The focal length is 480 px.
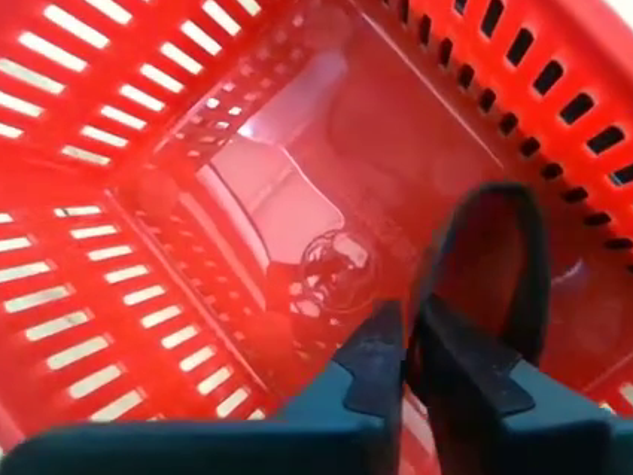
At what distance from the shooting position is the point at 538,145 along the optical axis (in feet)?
0.330

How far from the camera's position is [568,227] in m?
0.105

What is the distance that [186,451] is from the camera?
1.38 inches

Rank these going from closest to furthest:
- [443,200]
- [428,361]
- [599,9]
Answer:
[599,9], [428,361], [443,200]

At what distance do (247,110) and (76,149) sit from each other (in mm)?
43

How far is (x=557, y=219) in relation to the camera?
10.7cm

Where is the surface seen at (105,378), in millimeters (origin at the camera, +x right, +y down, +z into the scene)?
(-43, 29, 104)

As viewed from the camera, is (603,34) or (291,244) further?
(291,244)

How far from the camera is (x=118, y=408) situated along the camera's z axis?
102 mm

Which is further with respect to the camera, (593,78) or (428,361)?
(428,361)

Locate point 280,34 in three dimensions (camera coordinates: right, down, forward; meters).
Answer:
(-0.009, -0.050, 0.122)

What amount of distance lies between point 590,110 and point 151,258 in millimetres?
108

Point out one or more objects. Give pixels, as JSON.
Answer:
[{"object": "black rubber band", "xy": [493, 271]}]

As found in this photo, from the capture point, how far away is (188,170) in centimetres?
13.1

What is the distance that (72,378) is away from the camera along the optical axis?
10.0 cm

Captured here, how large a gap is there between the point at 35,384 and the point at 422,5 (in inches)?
4.12

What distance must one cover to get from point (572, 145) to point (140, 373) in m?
0.101

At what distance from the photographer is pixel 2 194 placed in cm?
11.1
